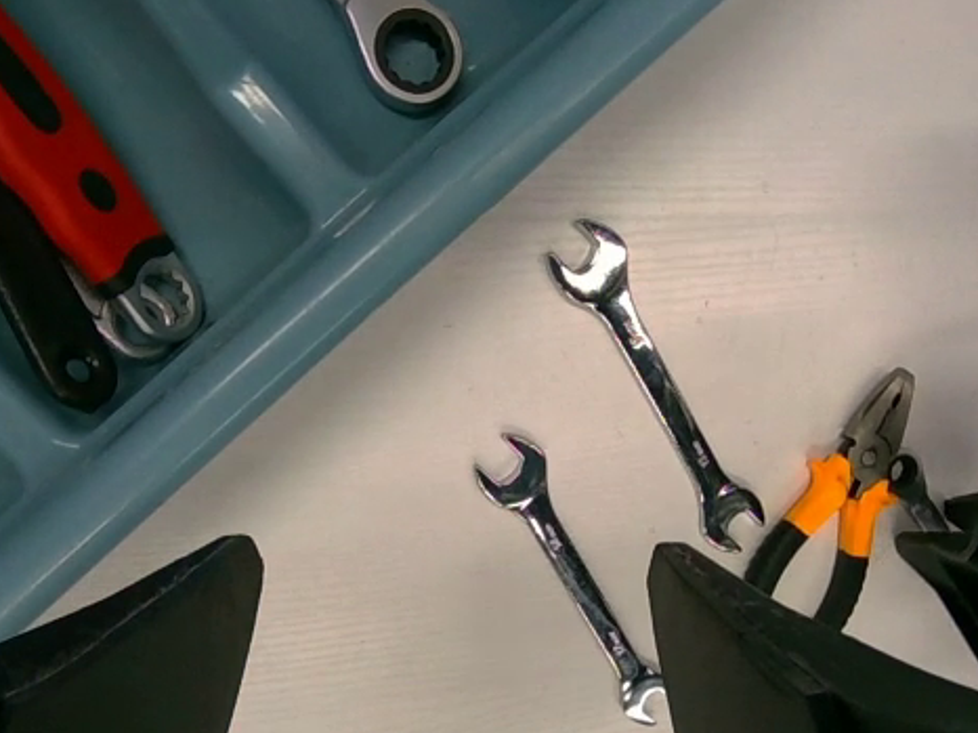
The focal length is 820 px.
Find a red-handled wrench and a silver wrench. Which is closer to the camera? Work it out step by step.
Red-handled wrench: at (34, 133), depth ≈ 24.1 cm
Silver wrench: at (599, 286), depth ≈ 32.7 cm
Depths: 24.1 < 32.7
Answer: red-handled wrench
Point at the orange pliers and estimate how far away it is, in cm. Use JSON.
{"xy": [851, 490], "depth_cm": 36.1}
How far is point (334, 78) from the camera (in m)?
0.28
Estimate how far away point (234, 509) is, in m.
0.32
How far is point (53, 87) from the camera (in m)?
0.25
